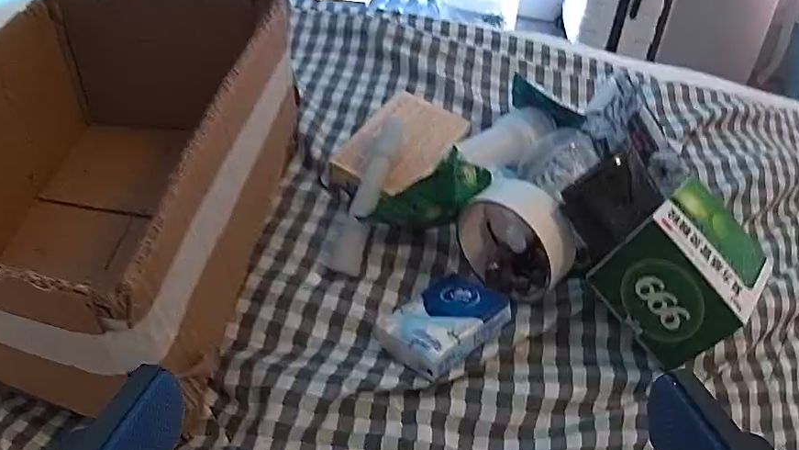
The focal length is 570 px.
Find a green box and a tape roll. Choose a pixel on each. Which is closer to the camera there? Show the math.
Green box: pixel (688, 275), depth ≈ 30.8 cm
Tape roll: pixel (525, 213), depth ≈ 34.1 cm
Comparison: 30.8 < 34.1
Closer to the camera: green box
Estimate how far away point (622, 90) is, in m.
0.419
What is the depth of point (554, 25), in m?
2.091
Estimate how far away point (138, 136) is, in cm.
46.0
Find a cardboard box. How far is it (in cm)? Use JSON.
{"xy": [66, 208], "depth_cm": 39.8}
